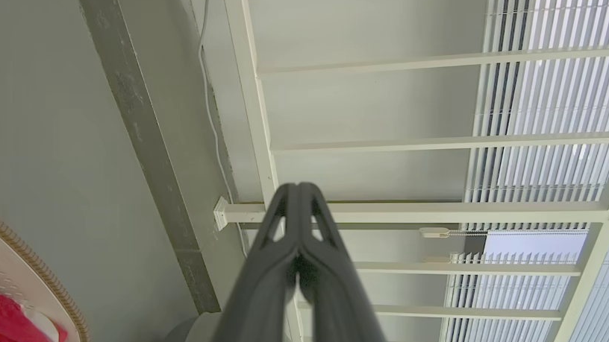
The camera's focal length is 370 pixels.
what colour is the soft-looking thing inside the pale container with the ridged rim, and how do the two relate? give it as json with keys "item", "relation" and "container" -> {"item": "red thing", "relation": "in", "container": "pale container with a ridged rim"}
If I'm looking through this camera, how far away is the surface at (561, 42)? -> About 78.3 cm.
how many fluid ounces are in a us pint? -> 16 fluid ounces
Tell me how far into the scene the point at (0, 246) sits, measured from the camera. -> About 31.9 cm.
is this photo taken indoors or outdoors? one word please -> indoors
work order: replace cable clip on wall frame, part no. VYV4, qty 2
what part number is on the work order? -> part no. VYV4
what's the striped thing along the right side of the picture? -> it looks like a set of window blinds with light coming through the slats.
